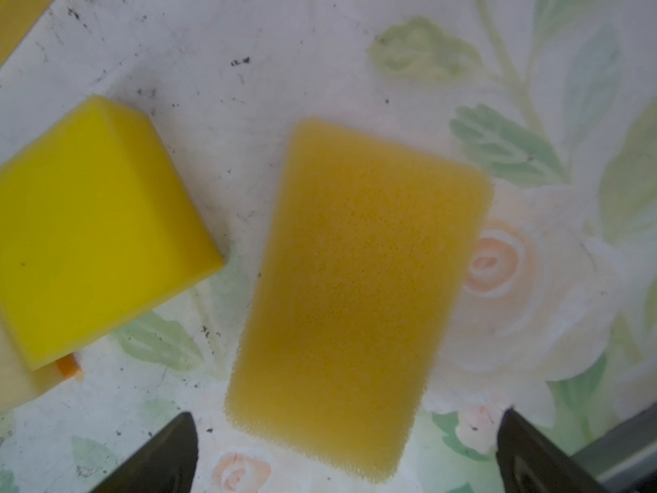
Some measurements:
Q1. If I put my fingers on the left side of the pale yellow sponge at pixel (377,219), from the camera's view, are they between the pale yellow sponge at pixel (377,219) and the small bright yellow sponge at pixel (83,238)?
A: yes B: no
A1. A

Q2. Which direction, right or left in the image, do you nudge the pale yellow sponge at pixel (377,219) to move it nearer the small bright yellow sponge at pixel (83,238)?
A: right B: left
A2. B

